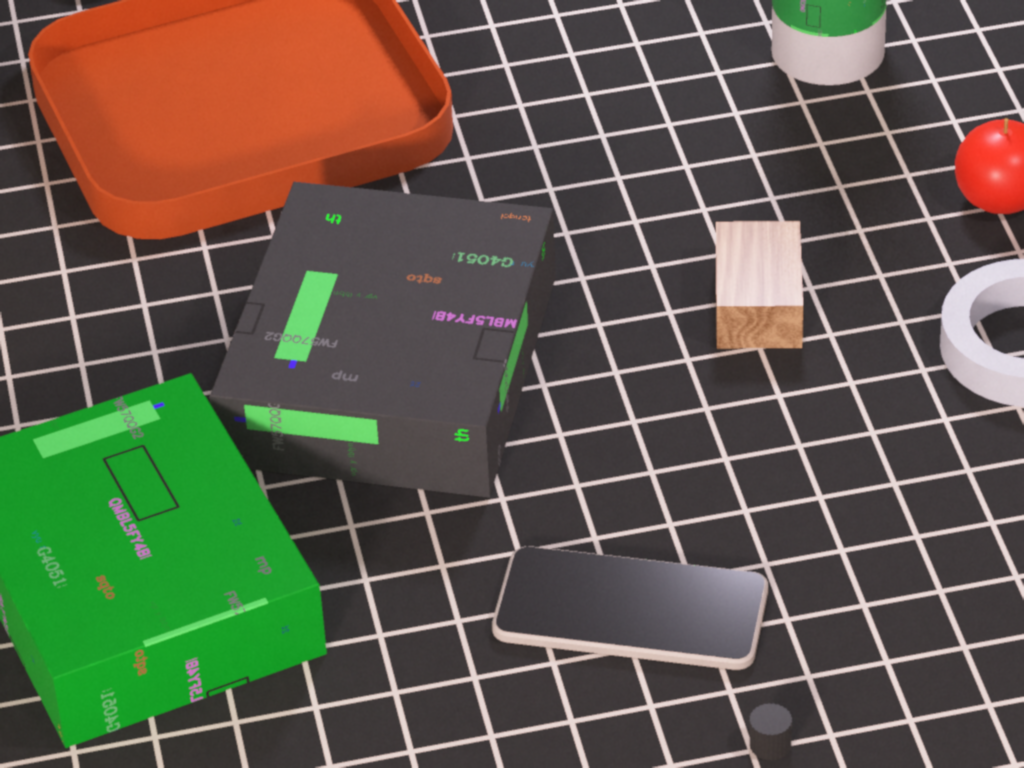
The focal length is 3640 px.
Does the tray seen at [234, 104] or the cap seen at [770, 731] sit farther from the camera?
(1) the tray
(2) the cap
Answer: 1
the depth at the block seen at [759, 285]?
(1) 2.23 m
(2) 1.23 m
Answer: 1
I need to know if the box seen at [388, 338] is closer than 4.9 m to the camera.
(1) No
(2) Yes
Answer: 2
